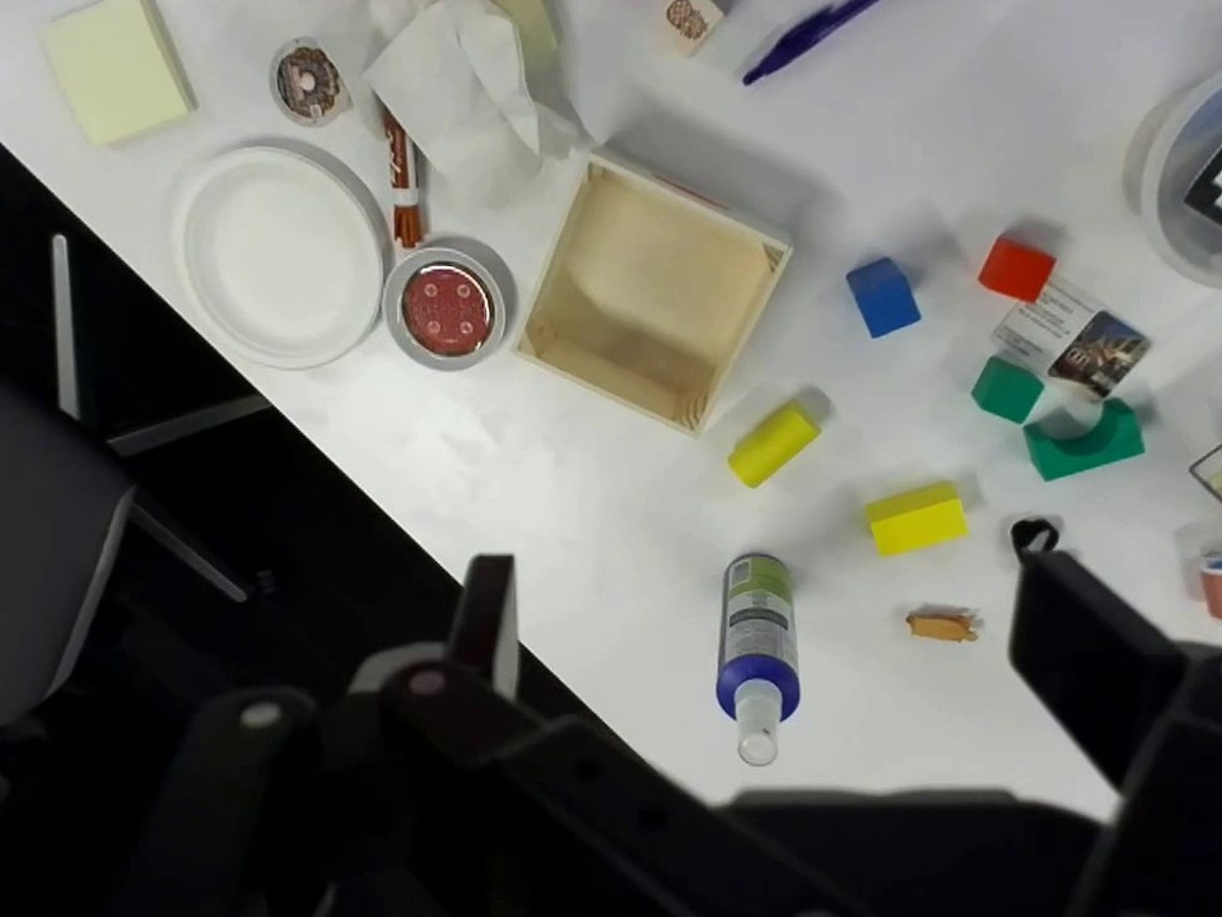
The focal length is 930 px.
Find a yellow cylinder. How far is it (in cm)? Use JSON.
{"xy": [774, 443], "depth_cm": 62.0}
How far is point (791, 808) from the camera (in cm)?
9.6
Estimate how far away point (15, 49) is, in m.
0.64
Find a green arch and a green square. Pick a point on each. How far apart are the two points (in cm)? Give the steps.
Green arch: pixel (1095, 451), depth ≈ 58.1 cm
Green square: pixel (1008, 390), depth ≈ 57.6 cm
Difference across the image ≈ 6.7 cm
Depth difference = 58.1 - 57.6 = 0.5 cm
Total distance = √(difference across the image² + depth difference²) = √(6.7² + 0.5²) = 6.7 cm
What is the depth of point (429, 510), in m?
0.72
